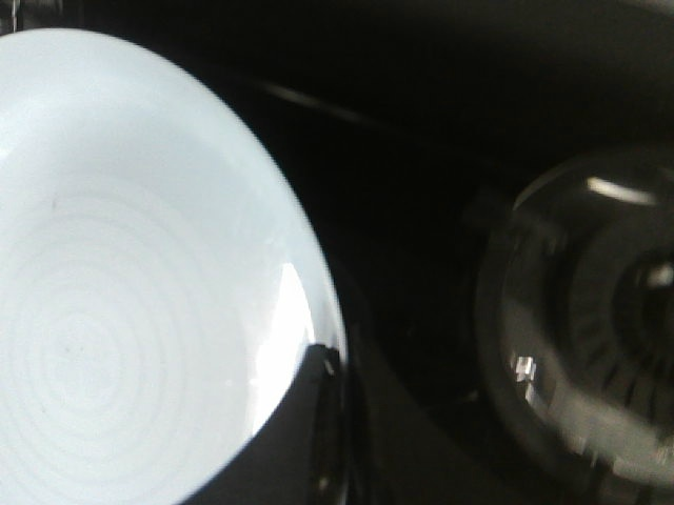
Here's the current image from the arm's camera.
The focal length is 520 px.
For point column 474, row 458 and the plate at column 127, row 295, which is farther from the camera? Point column 474, row 458 sits farther back.
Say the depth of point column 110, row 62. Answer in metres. Looks like 0.132m.
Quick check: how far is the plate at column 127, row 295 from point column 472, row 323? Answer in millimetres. The distance is about 175mm.
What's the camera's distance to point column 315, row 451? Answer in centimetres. Its depth is about 7.3cm.
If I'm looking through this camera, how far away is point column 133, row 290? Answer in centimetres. About 14.2cm from the camera.
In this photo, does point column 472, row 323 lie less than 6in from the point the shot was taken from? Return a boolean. False
